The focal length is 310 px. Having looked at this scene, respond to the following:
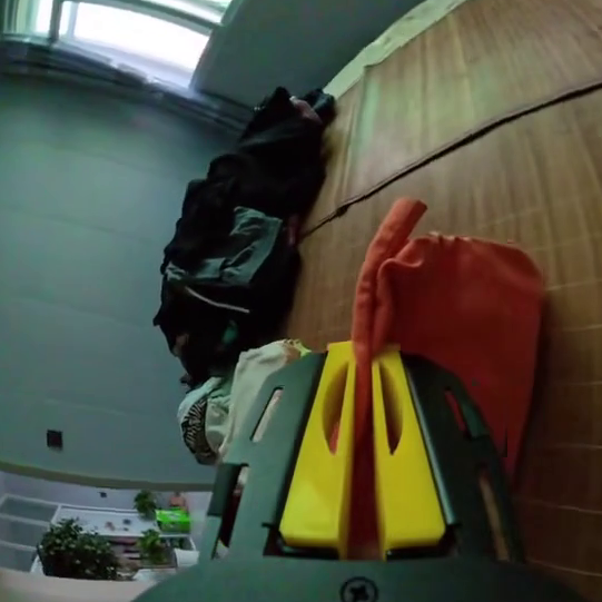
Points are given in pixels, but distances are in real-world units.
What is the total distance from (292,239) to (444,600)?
1.154 meters

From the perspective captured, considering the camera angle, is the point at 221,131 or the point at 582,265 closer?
the point at 582,265

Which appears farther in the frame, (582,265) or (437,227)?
(437,227)

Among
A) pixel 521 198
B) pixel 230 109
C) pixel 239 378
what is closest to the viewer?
pixel 521 198

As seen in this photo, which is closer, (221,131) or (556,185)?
(556,185)

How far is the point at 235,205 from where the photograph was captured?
1.204 meters

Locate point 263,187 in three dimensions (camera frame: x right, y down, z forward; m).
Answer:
(-0.152, -0.431, 1.171)

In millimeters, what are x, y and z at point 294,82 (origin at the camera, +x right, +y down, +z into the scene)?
(-139, -1888, 2407)

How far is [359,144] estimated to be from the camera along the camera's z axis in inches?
39.07

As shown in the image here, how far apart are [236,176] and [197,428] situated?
3.341 feet

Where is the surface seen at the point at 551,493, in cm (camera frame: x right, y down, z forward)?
(31.1, 23.6, 25.4)

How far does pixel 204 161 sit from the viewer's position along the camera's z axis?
9.445 feet

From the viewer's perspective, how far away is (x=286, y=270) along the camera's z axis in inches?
43.10

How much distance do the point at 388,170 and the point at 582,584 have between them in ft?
3.126

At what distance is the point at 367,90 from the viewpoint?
43.30 inches

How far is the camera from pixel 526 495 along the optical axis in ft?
0.921

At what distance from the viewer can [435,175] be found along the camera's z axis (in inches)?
25.20

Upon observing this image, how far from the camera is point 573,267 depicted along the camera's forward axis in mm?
330

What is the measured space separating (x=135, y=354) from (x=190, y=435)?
1447 mm

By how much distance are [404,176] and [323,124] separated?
73.3 centimetres

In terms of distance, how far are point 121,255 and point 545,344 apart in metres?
2.827

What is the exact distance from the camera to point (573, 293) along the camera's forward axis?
1.056 ft

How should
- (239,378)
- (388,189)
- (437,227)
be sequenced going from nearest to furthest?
1. (437,227)
2. (388,189)
3. (239,378)
